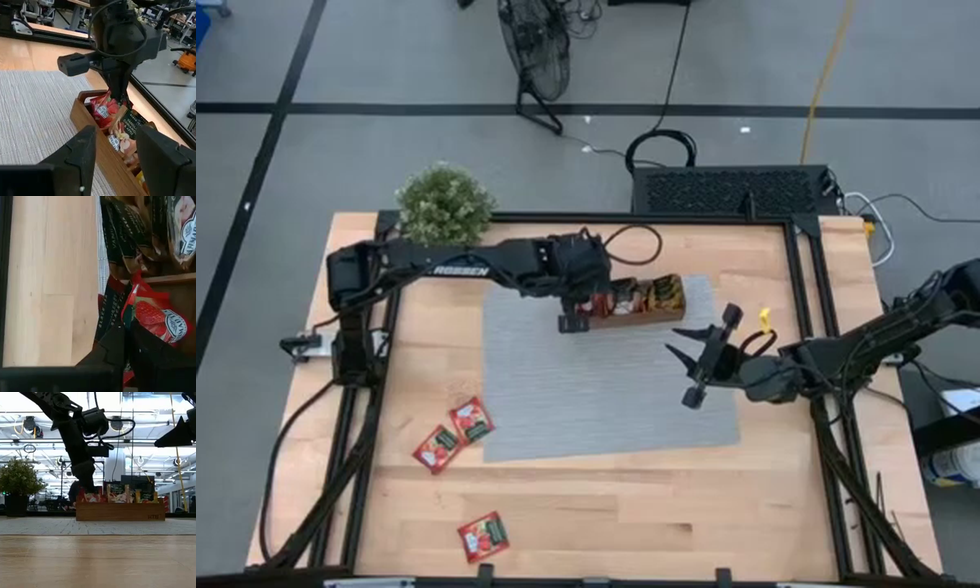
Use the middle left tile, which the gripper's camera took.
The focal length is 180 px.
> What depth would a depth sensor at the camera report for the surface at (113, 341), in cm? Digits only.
7.6
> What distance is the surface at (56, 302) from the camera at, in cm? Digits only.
22.3
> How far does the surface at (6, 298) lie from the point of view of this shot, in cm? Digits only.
25.4
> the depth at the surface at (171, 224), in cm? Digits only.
12.3
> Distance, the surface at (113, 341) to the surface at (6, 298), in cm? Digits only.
22.4
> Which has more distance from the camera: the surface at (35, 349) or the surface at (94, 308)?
surface at (35, 349)
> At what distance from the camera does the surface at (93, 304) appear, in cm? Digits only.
20.1
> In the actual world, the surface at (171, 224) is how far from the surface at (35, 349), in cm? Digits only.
21.1
